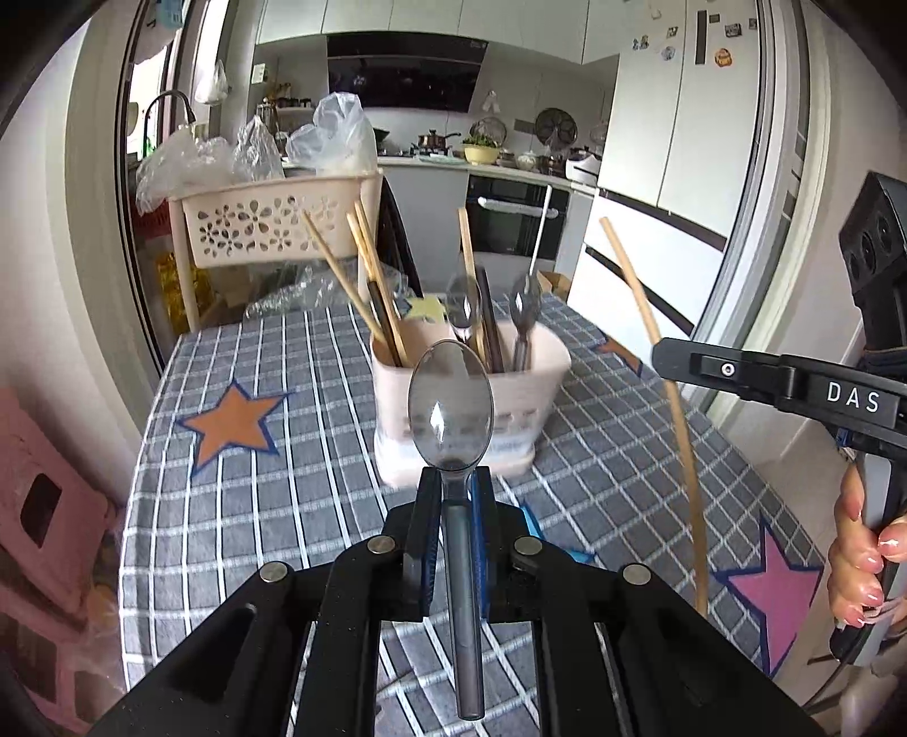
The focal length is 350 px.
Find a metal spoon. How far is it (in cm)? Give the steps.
Position in the image: (461, 300)
Endpoints: (445, 309), (480, 307)
Apparent size = sqrt((480 - 445)^2 + (309 - 307)^2) = 35 px
Actual size: about 3.0 cm
Depth = focal length * actual size / apparent size = 350 * 3.0 / 35 = 30.0 cm
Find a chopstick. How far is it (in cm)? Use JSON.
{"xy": [369, 318], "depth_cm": 25.7}
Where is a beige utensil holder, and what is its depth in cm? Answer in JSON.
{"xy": [524, 397], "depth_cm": 27.4}
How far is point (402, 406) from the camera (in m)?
0.256
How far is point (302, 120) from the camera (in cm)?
153.3
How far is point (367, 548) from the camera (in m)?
0.077
